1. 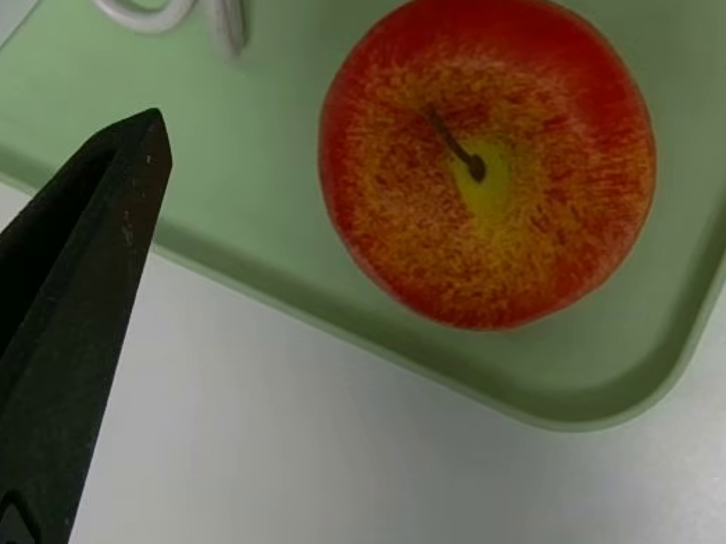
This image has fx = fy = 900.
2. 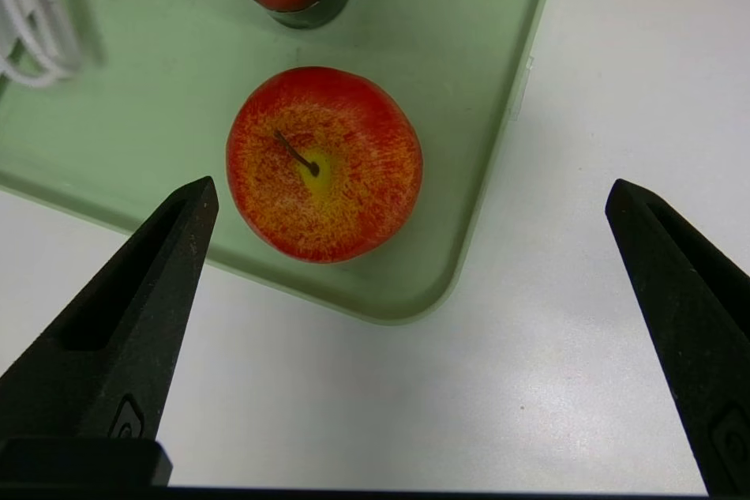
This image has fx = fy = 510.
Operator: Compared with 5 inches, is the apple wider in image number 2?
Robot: No.
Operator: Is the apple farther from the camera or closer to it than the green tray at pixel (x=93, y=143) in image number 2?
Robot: Closer.
